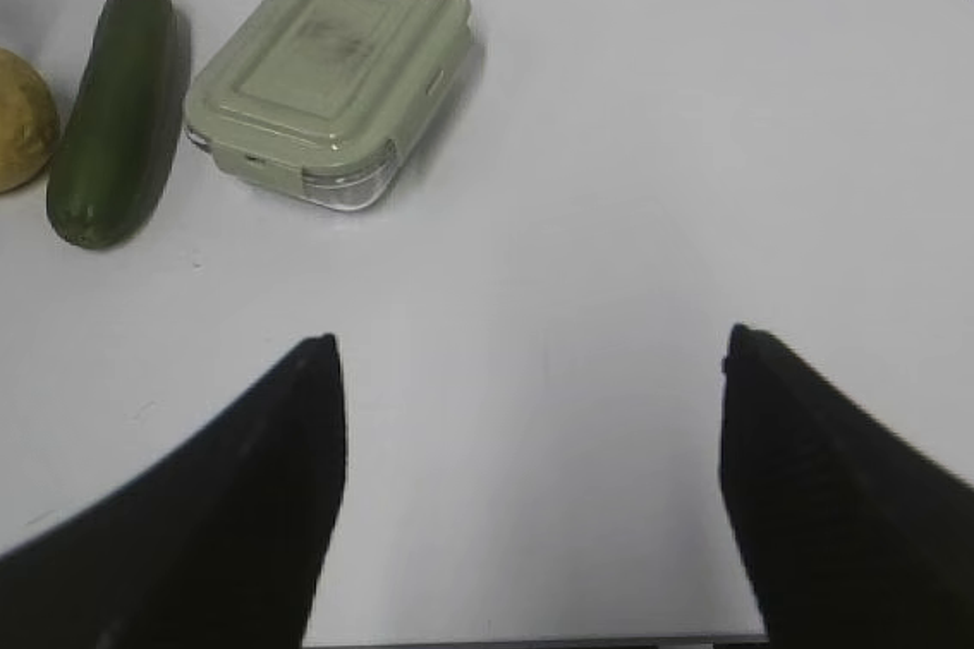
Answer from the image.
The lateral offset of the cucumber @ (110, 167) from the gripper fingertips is 19.5 cm left.
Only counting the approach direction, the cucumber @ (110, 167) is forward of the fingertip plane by 28.4 cm.
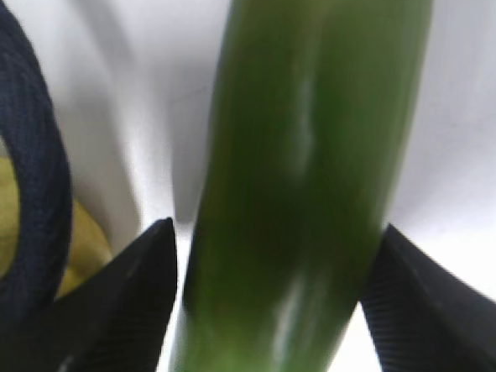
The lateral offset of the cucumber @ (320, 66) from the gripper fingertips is 1.2 cm right.
